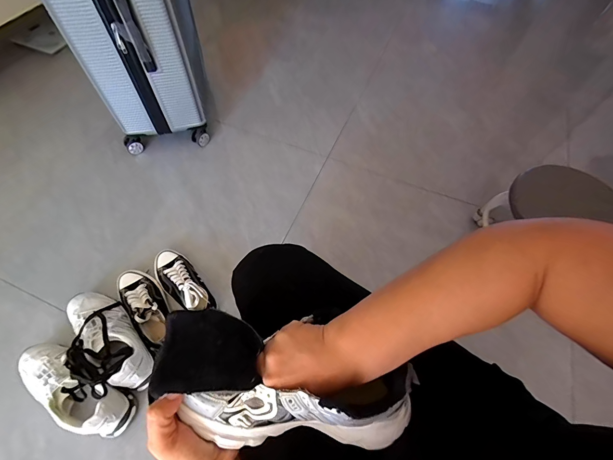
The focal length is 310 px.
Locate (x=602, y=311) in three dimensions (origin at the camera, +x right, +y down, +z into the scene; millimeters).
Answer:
(210, 58, 224)

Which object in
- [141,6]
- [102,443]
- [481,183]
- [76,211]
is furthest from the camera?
[481,183]

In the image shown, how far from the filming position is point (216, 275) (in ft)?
2.800

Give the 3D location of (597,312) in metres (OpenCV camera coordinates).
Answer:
(0.209, 0.059, 0.227)

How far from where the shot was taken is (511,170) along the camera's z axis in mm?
1118

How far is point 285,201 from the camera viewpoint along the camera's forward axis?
1.015 m

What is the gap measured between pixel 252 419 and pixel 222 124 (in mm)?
1158

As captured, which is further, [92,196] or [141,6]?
[92,196]

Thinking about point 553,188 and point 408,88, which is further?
point 408,88

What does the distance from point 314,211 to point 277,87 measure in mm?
692

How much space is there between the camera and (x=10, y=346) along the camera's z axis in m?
0.731

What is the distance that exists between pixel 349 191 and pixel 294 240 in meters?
0.283

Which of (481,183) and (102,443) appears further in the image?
(481,183)

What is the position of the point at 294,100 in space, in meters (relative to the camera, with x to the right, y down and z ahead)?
(-0.051, -0.554, 1.329)

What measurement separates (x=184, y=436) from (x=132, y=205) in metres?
0.897

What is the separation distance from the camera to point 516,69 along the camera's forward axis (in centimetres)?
121.5

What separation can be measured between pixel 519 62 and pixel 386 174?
699mm

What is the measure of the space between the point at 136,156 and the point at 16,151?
451 millimetres

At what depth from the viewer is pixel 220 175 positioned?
1.088 metres

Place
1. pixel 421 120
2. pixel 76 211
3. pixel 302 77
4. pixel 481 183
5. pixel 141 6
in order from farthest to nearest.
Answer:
1. pixel 302 77
2. pixel 421 120
3. pixel 481 183
4. pixel 76 211
5. pixel 141 6

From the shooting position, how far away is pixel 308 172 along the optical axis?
1.104 meters

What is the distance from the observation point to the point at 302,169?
1109 millimetres

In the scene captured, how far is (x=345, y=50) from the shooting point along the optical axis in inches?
56.79
